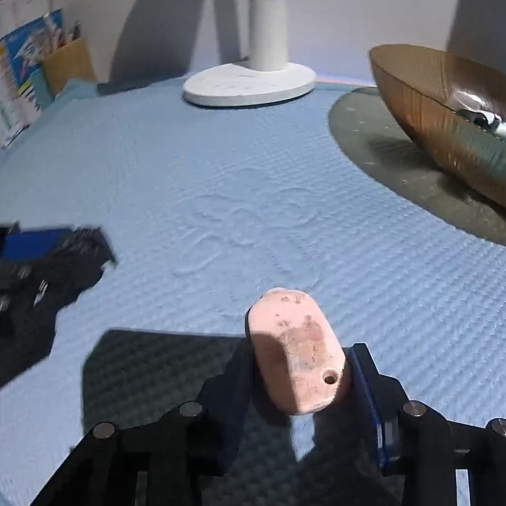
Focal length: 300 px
- If the photo were rotated 90 degrees clockwise, which would be further left: the white desk lamp or the pink eraser?
- The pink eraser.
- Would the pink eraser need a longer hook than the white desk lamp to pull it in to the camera?
- No.
- If the rule is 'grab the pink eraser unless it is farther from the camera than the white desk lamp', should the pink eraser be grabbed?
- Yes.
